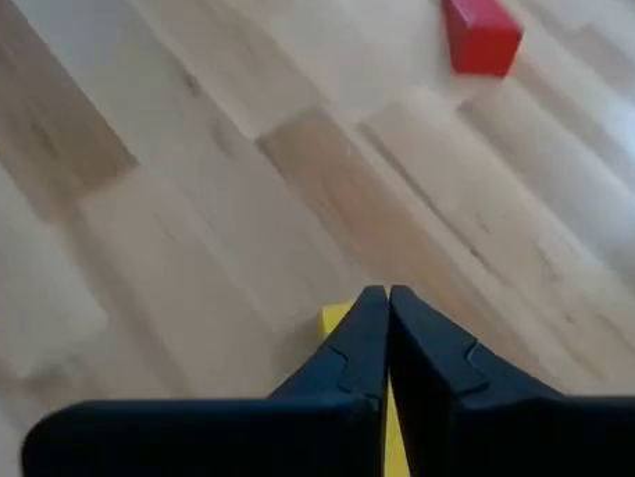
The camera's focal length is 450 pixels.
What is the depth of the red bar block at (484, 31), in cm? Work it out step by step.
Actual size ≈ 3.9 cm
Edges: (447, 28), (521, 35)
Apparent size = sqrt((521 - 447)^2 + (35 - 28)^2) = 74 px
Depth = focal length * actual size / apparent size = 450 * 3.9 / 74 = 23.7 cm
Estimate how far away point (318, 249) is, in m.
0.192
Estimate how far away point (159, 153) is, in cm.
19.7
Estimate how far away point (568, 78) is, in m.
0.246
